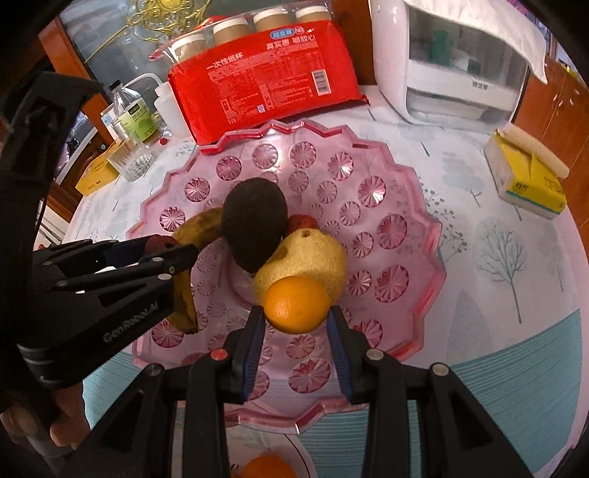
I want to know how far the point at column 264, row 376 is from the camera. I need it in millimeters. 137mm
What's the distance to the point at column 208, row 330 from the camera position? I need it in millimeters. 174mm
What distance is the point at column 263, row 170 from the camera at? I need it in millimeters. 237mm
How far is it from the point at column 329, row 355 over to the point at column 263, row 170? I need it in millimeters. 197mm
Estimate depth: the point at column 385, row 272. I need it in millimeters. 157mm
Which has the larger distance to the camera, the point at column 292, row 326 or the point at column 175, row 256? the point at column 175, row 256
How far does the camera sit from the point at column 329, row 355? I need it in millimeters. 140mm
